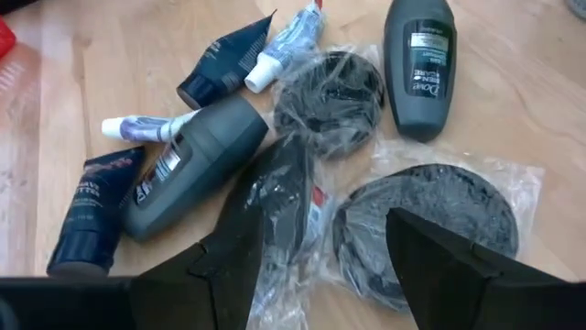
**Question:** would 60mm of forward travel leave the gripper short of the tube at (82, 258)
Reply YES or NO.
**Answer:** NO.

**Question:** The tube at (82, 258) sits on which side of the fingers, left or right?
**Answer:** Left.

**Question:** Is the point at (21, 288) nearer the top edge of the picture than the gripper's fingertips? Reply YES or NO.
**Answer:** NO.

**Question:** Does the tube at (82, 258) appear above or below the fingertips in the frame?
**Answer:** Below.

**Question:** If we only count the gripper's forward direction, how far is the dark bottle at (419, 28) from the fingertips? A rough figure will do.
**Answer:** 11cm.

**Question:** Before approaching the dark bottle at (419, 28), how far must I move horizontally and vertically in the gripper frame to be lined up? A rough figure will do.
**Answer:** 7cm right, 7cm up.

